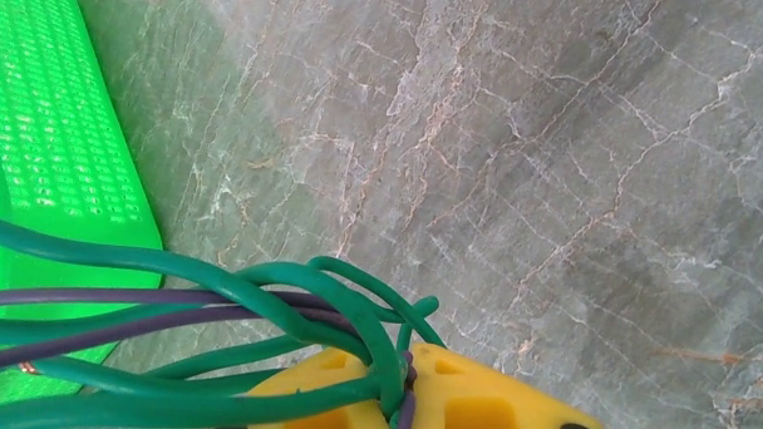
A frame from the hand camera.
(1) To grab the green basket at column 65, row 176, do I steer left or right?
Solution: Left
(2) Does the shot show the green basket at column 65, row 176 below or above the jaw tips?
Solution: Above
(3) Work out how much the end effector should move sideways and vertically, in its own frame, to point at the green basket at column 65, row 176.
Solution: 176 mm to the left and 35 mm down
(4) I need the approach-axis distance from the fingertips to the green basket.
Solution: Approx. 162 mm
